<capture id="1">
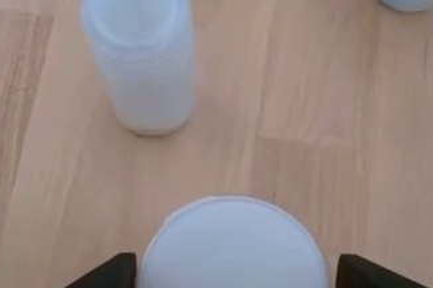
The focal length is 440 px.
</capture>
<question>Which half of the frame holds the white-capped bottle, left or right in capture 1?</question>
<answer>Left</answer>
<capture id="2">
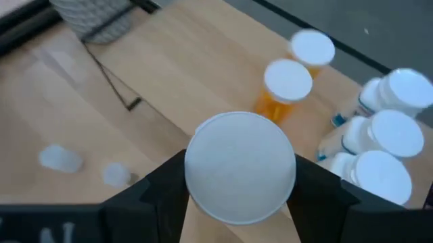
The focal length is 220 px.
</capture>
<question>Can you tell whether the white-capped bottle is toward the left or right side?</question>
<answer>Right</answer>
